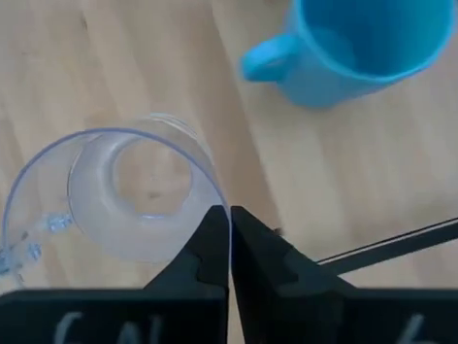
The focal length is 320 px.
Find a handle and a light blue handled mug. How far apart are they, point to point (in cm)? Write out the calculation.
Handle: at (265, 61), depth ≈ 19.0 cm
Light blue handled mug: at (359, 41), depth ≈ 24.8 cm
Difference across the image ≈ 9.5 cm
Depth difference = 24.8 − 19.0 = 5.8 cm
Distance = √(difference across the image² + depth difference²) = √(9.5² + 5.8²) = 11.1 cm
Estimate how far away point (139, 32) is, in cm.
42.2
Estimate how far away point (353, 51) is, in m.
0.26
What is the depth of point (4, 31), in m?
0.43
